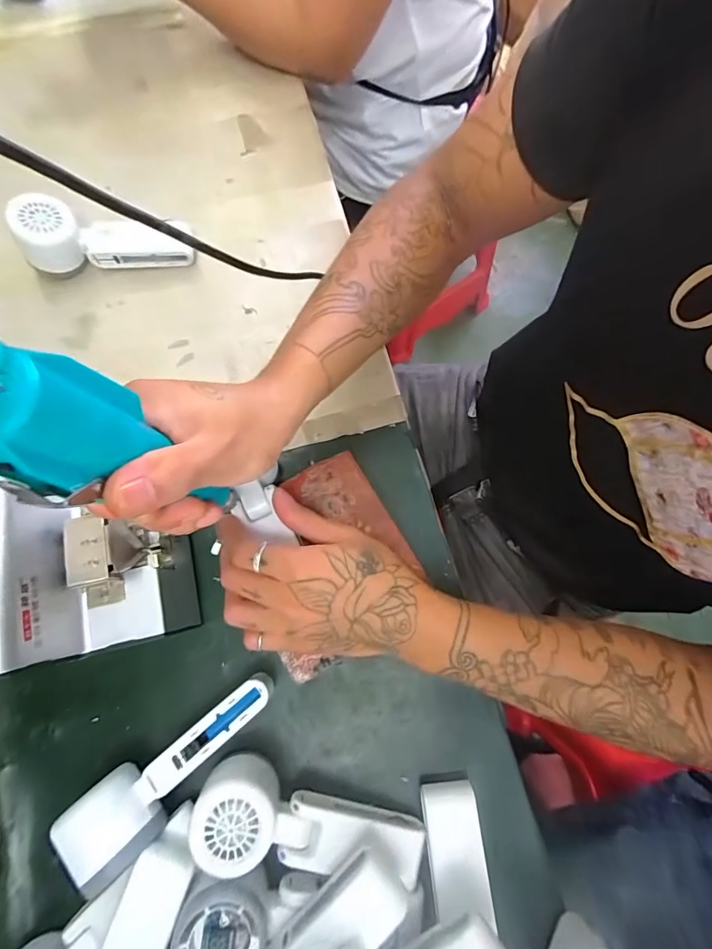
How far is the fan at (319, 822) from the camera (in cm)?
30.3
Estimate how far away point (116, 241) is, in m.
0.408
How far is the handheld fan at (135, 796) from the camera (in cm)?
31.3
